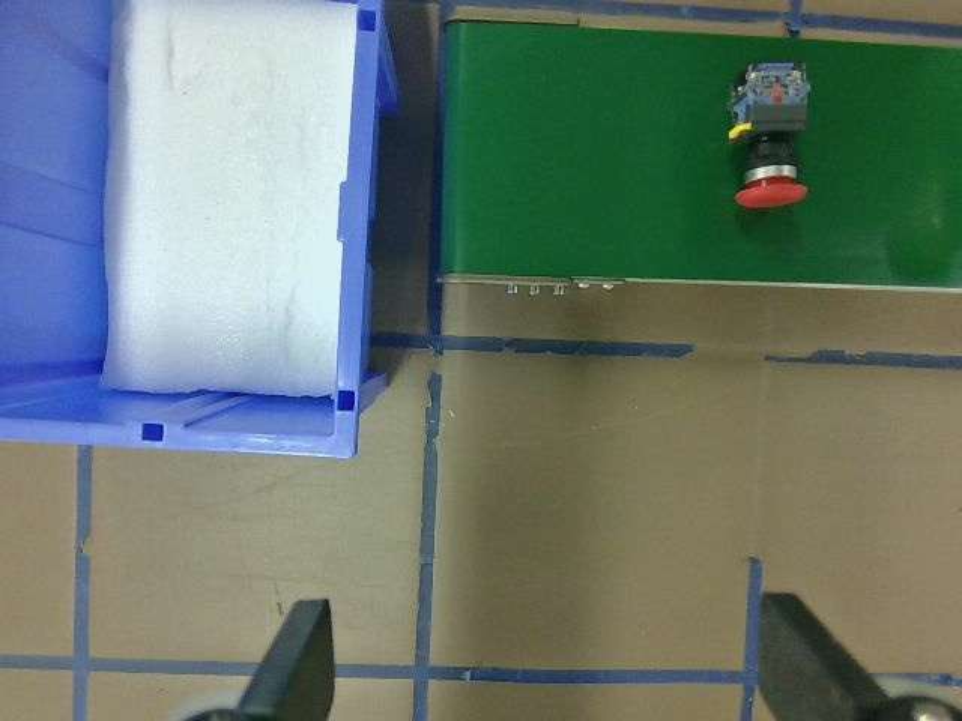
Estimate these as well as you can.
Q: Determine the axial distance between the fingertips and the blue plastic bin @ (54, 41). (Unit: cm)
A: 25.2 centimetres along the approach axis.
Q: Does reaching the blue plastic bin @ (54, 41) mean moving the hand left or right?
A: Left, no doubt.
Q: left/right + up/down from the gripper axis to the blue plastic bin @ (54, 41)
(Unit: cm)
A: The alignment correction needed for the blue plastic bin @ (54, 41) in the gripper frame is 25.6 centimetres left and 21.1 centimetres up.
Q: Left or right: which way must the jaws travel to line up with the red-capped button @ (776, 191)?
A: Easy: right.
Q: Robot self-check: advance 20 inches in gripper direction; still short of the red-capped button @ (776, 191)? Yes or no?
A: no
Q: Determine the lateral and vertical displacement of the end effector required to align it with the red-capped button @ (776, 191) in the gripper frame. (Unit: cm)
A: It's 15.2 centimetres right and 12.8 centimetres up in the gripper's frame.
